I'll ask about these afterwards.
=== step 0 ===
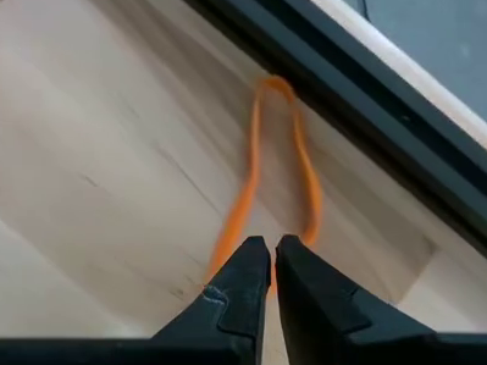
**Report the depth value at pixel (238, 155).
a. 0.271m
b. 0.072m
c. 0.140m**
c. 0.140m

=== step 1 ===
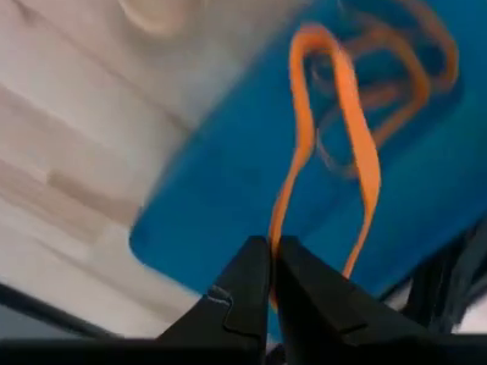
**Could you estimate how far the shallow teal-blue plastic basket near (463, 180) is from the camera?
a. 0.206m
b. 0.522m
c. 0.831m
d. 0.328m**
a. 0.206m

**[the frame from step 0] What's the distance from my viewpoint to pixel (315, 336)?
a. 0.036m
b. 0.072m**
b. 0.072m

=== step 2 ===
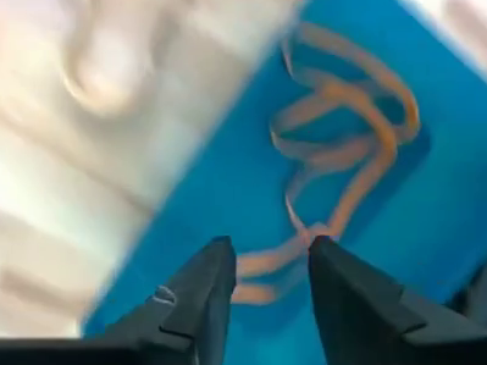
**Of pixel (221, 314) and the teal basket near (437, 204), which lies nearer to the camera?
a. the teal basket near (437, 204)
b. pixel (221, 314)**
b. pixel (221, 314)

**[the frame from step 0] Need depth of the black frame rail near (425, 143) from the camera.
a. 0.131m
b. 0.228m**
a. 0.131m

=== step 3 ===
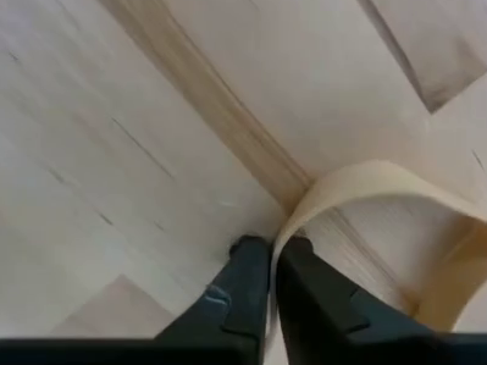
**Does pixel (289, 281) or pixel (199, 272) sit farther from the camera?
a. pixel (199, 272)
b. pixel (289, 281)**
a. pixel (199, 272)

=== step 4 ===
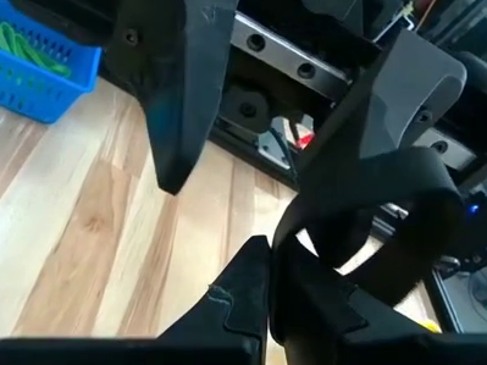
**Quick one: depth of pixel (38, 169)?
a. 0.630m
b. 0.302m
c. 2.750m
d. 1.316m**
b. 0.302m

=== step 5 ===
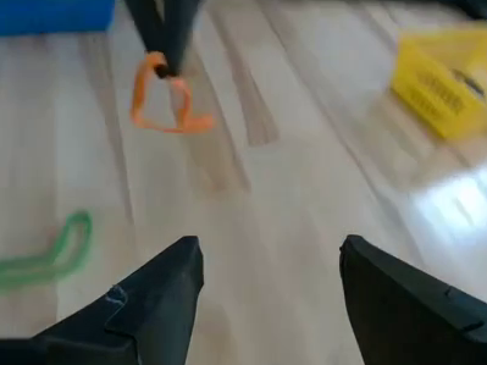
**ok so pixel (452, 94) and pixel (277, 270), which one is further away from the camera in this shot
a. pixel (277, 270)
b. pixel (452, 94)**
b. pixel (452, 94)

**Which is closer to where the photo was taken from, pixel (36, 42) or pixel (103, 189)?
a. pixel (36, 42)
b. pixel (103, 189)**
b. pixel (103, 189)

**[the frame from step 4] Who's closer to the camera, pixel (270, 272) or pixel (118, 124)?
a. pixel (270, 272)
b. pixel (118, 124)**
a. pixel (270, 272)

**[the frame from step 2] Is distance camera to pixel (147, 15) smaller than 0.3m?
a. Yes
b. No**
a. Yes

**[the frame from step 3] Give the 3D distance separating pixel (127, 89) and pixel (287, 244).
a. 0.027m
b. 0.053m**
b. 0.053m

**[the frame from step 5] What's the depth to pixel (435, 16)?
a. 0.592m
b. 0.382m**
a. 0.592m

